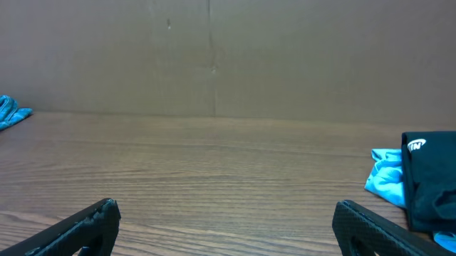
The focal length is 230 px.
The z-distance from the camera to the white logo is 35.2 cm.
For the fingers to line up with the white logo, the hand should shift 29.0 cm right.
